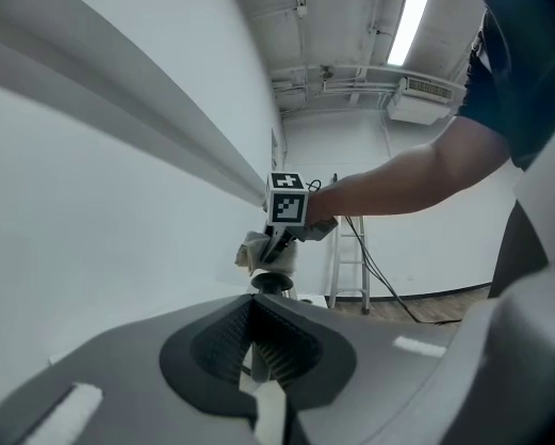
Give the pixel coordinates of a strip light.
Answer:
(414, 12)

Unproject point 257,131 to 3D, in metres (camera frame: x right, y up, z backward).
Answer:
(-0.134, 0.653, -1.051)

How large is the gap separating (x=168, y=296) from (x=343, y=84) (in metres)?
2.803

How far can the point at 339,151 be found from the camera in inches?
92.88

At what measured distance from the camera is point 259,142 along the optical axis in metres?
1.101

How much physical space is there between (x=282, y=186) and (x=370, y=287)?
8.640 ft

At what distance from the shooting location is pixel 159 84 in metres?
0.277

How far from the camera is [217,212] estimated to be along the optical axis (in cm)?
85.4

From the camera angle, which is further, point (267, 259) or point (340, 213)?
point (267, 259)

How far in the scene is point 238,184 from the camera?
1109mm

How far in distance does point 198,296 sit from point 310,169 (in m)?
2.274

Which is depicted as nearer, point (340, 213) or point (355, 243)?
point (340, 213)

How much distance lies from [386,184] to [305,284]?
2.296 m

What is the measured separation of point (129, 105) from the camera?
11.13 inches

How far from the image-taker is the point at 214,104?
1.598ft

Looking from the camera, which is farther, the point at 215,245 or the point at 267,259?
the point at 215,245

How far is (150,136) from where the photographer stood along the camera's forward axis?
0.386m

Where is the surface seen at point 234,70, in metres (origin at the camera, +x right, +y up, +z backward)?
(-0.202, 0.807, -0.634)
